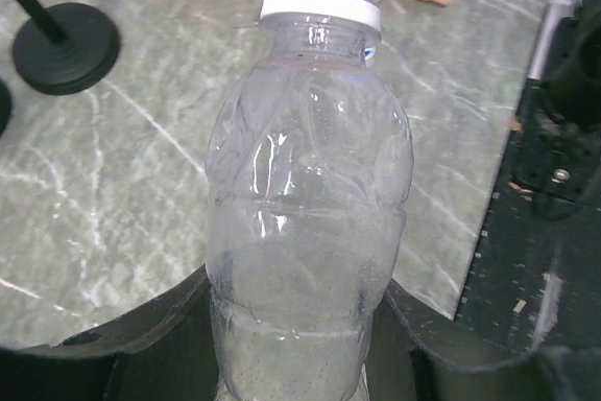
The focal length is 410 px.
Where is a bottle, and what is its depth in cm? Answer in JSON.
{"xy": [310, 162], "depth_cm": 8.7}
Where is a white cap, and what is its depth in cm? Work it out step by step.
Position in the image: (314, 1)
Endpoints: (264, 1), (380, 14)
Size in the image = sqrt((380 - 264)^2 + (14 - 1)^2) = 117 px
True size ≈ 2.9 cm
Distance = focal length * true size / size in the image = 410 * 2.9 / 117 = 10.2 cm
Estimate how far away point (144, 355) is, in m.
0.067
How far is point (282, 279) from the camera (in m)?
0.088
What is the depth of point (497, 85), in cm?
40.5
